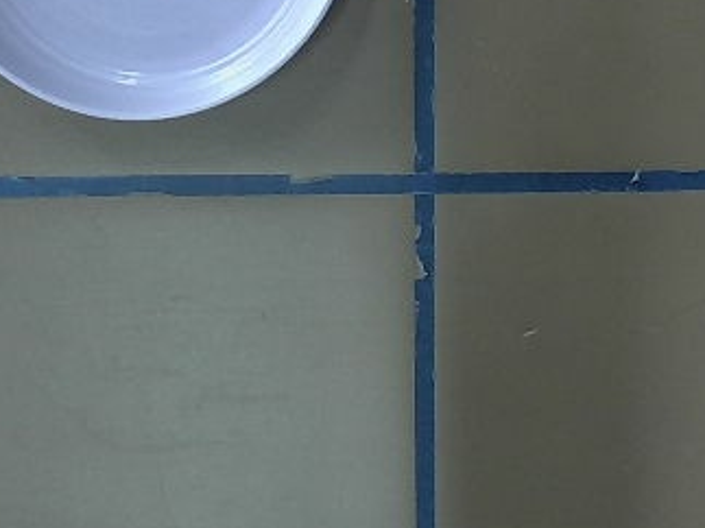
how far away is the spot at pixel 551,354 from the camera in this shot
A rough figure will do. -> Its depth is about 0.50 m.
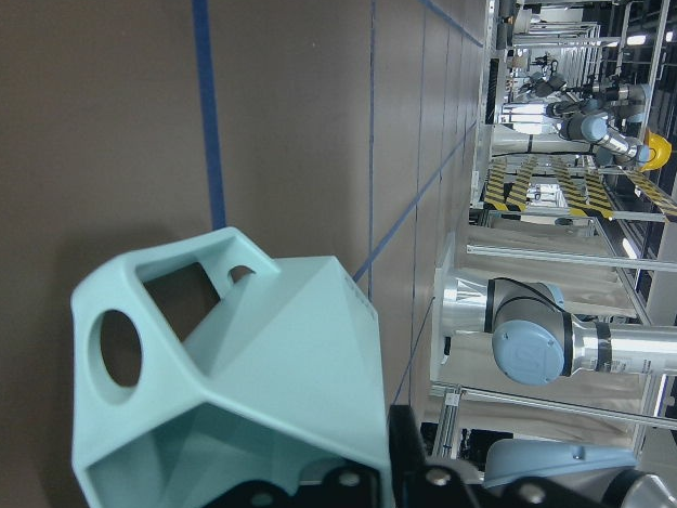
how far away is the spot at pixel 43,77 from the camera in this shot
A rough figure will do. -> Its depth is about 0.12 m.
